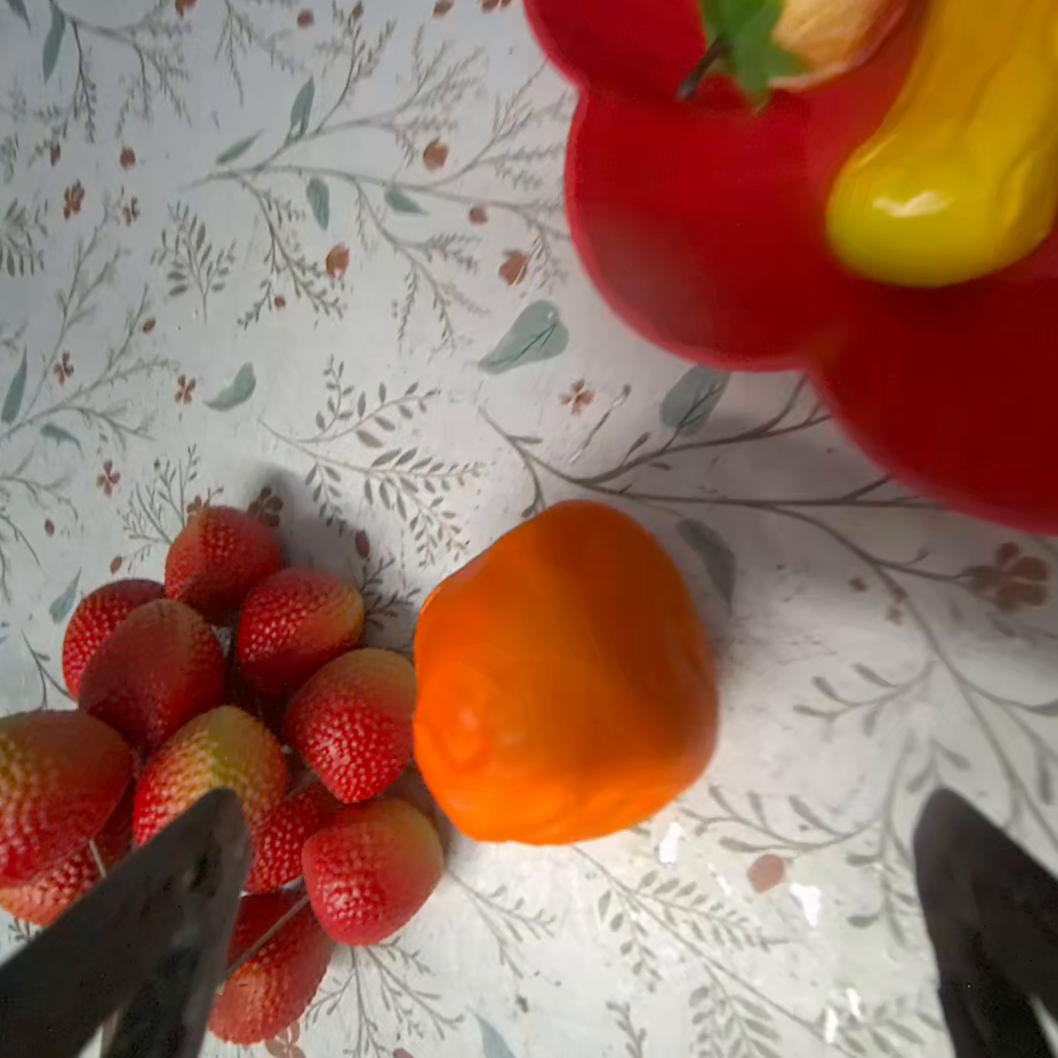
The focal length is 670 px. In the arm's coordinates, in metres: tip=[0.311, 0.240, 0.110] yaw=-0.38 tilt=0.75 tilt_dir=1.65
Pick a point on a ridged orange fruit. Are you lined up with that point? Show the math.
Ridged orange fruit: pixel (561, 671)
Going straight down, the gripper lands at: (658, 756)
Gap right in the picture ≈ -0.017 m
Gap up in the picture ≈ 0.016 m
Picture right, in the arm's axes = (cos(yaw), sin(yaw)) = (cos(-0.38), sin(-0.38)) = (0.929, -0.371)
Picture up, in the arm's axes = (-sin(yaw), cos(yaw)) = (0.371, 0.929)
Move = gap right · picture right + gap up · picture up = -0.017 · (0.929, -0.371) + 0.016 · (0.371, 0.929) = (-0.010, 0.021) m
New position = tip + move = (0.311, 0.240) + (-0.010, 0.021) = (0.301, 0.261) m
Distance to move = √((-0.010)² + 0.021²) = 0.023 m
Lined up (within 0.02 m)? 0.023 ≥ 0.02, so no
